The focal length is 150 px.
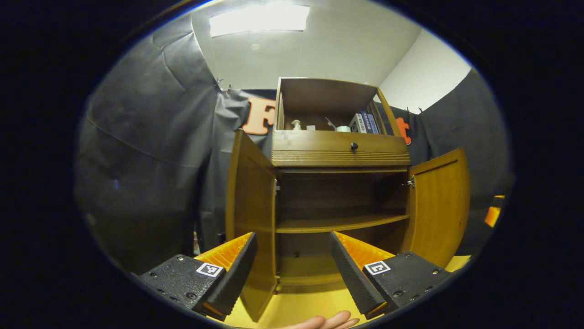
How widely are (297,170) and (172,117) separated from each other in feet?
1.897

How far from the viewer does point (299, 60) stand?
136.4cm

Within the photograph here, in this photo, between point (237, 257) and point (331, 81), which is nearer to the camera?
point (237, 257)

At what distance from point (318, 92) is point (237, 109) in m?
0.544

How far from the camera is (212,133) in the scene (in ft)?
2.371

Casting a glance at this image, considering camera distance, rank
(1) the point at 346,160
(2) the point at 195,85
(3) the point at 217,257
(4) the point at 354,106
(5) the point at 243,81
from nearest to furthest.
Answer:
1. (3) the point at 217,257
2. (1) the point at 346,160
3. (2) the point at 195,85
4. (4) the point at 354,106
5. (5) the point at 243,81

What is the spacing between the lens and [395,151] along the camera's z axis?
1.483 ft

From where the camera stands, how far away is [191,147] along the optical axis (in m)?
0.563

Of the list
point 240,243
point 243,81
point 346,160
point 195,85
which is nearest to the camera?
point 240,243

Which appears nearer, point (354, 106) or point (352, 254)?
point (352, 254)

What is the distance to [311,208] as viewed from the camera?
2.477 ft

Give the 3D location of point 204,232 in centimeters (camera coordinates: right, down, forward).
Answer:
(-44.1, 37.6, 57.2)

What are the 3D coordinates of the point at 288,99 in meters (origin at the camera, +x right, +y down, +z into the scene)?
(-0.017, -0.452, 0.787)

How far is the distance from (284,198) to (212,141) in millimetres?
543

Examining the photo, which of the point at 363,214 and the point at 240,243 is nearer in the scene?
the point at 240,243

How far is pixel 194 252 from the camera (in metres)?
0.503

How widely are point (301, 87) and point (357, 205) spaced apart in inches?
31.24

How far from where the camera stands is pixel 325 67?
57.60 inches

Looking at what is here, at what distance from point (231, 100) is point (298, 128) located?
59.0cm

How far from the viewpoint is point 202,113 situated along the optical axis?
2.129ft

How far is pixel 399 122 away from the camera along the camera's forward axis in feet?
3.246

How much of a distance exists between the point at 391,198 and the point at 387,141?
30.4cm

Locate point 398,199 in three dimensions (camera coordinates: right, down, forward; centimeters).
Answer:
(46.3, 16.0, 49.3)
